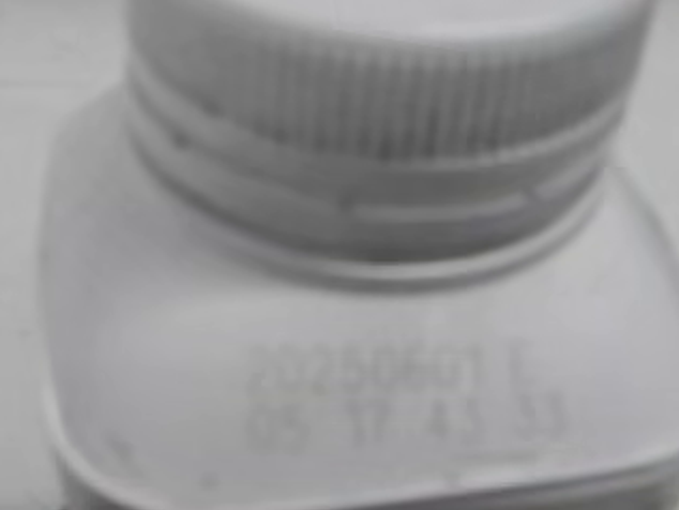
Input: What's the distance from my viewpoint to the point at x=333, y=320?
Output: 7.4 centimetres.
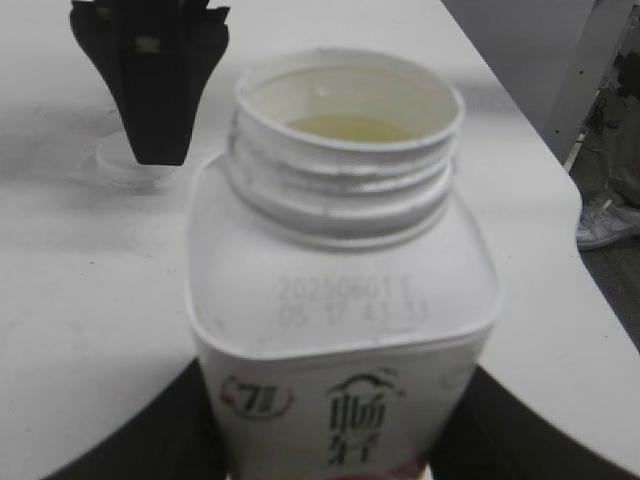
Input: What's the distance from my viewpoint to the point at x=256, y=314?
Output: 7.0 centimetres.
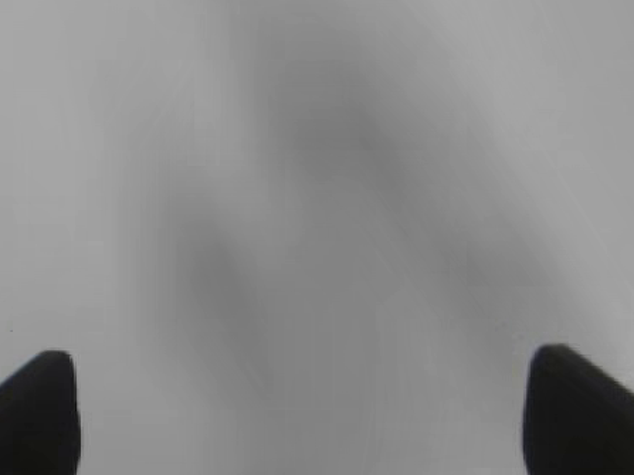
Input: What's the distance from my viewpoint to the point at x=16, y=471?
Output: 9.7 centimetres.
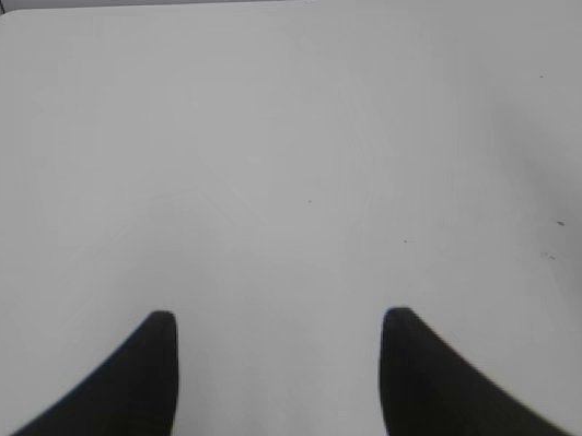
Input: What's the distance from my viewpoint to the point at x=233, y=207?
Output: 43.8 centimetres.
